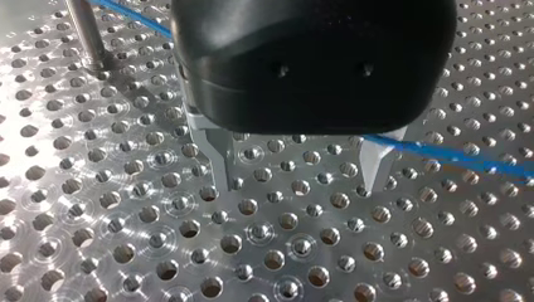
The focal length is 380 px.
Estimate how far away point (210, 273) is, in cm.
16.1
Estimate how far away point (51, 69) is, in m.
0.227
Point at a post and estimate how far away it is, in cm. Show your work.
Pixel: (97, 49)
Edge pixels: (79, 35), (98, 30)
Span in the image = sqrt((98 - 79)**2 + (35 - 30)**2) = 20 px
Physical span ~ 1.1 cm
Depth = focal length * physical span / span in the image = 380 * 1.1 / 20 = 20.9 cm
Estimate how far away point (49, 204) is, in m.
0.175
